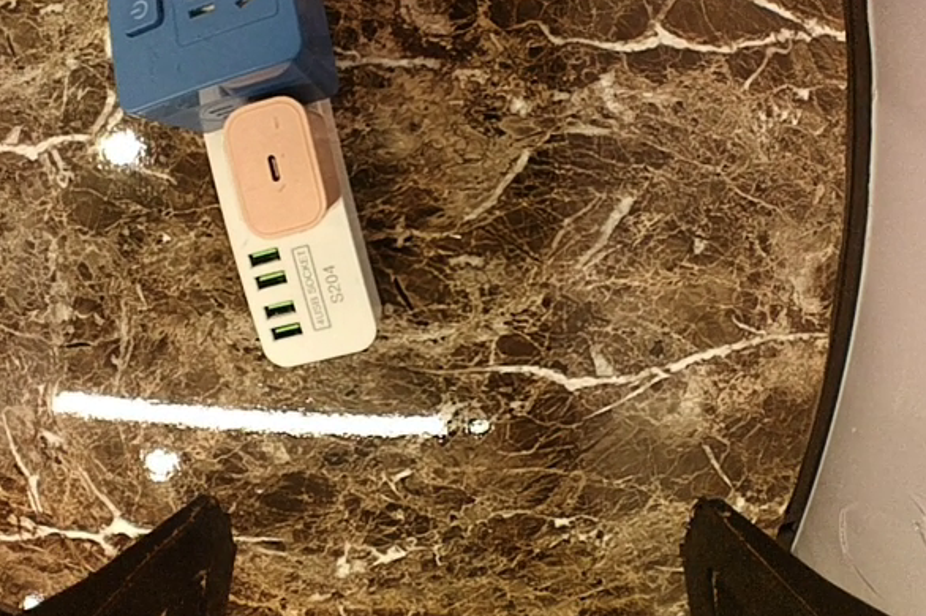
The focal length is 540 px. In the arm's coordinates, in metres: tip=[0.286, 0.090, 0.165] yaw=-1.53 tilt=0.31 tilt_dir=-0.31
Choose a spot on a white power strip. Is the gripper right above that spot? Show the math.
White power strip: at (308, 310)
Where the gripper would land: (425, 323)
Offset right in the image ≈ -0.046 m
Offset up in the image ≈ 0.016 m
Image right, in the arm's axes = (cos(yaw), sin(yaw)) = (cos(-1.53), sin(-1.53)) = (0.041, -0.999)
Image up, in the arm's axes = (-sin(yaw), cos(yaw)) = (0.999, 0.041)
Move = offset right × image right + offset up × image up = -0.046 × (0.041, -0.999) + 0.016 × (0.999, 0.041) = (0.014, 0.047) m
Goal = tip + move = (0.286, 0.090) + (0.014, 0.047) = (0.300, 0.137) m
Distance to move = √(0.014² + 0.047²) = 0.049 m
Lined up (within 0.02 m)? 0.049 ≥ 0.02, so no
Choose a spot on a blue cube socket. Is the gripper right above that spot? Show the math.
Blue cube socket: at (214, 10)
Where the gripper would land: (425, 323)
Offset right in the image ≈ -0.061 m
Offset up in the image ≈ 0.116 m
Image right, in the arm's axes = (cos(yaw), sin(yaw)) = (cos(-1.53), sin(-1.53)) = (0.041, -0.999)
Image up, in the arm's axes = (-sin(yaw), cos(yaw)) = (0.999, 0.041)
Move = offset right × image right + offset up × image up = -0.061 × (0.041, -0.999) + 0.116 × (0.999, 0.041) = (0.113, 0.066) m
Goal = tip + move = (0.286, 0.090) + (0.113, 0.066) = (0.399, 0.156) m
Distance to move = √(0.113² + 0.066²) = 0.131 m
Lined up (within 0.02 m)? 0.131 ≥ 0.02, so no
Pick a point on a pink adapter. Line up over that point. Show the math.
Pink adapter: at (277, 166)
Where the gripper would land: (425, 323)
Offset right in the image ≈ -0.046 m
Offset up in the image ≈ 0.071 m
Image right, in the arm's axes = (cos(yaw), sin(yaw)) = (cos(-1.53), sin(-1.53)) = (0.041, -0.999)
Image up, in the arm's axes = (-sin(yaw), cos(yaw)) = (0.999, 0.041)
Move = offset right × image right + offset up × image up = -0.046 × (0.041, -0.999) + 0.071 × (0.999, 0.041) = (0.069, 0.049) m
Goal = tip + move = (0.286, 0.090) + (0.069, 0.049) = (0.355, 0.139) m
Distance to move = √(0.069² + 0.049²) = 0.085 m
Lined up before moving (within 0.02 m)? 0.085 ≥ 0.02, so no
